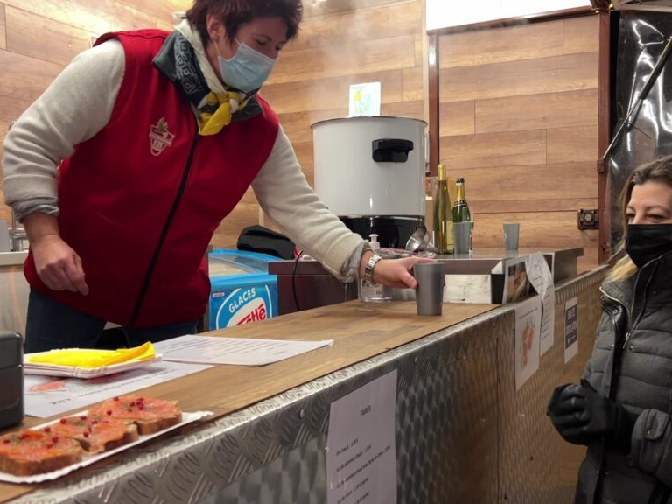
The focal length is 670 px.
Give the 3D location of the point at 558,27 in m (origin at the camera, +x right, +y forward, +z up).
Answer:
(1.24, 3.67, 1.25)

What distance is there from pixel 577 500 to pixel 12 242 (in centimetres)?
233

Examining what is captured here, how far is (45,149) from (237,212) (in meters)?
3.25

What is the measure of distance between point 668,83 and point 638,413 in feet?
9.31

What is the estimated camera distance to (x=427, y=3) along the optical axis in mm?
3960

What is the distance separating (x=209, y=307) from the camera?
304cm

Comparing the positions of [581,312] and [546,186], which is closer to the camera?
[581,312]

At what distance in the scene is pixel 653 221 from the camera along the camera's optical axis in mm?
1343

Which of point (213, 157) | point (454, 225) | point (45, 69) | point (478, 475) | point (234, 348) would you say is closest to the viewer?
point (234, 348)

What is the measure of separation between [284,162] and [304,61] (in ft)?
9.84

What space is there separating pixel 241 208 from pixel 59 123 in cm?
328

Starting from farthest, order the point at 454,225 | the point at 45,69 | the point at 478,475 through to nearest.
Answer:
1. the point at 45,69
2. the point at 454,225
3. the point at 478,475

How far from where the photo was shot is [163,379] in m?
0.79

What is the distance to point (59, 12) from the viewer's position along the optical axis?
10.9 ft

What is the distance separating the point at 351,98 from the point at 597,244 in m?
1.66

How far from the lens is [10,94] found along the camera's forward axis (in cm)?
306

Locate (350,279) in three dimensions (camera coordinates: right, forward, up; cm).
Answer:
(4, 162, -7)

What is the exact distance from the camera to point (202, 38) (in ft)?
4.87

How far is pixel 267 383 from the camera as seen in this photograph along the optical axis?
757 mm

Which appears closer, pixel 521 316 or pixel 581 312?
pixel 521 316

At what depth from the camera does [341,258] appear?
159cm

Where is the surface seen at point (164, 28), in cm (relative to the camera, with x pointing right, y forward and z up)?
(-102, 405, 134)

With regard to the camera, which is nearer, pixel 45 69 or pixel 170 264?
pixel 170 264
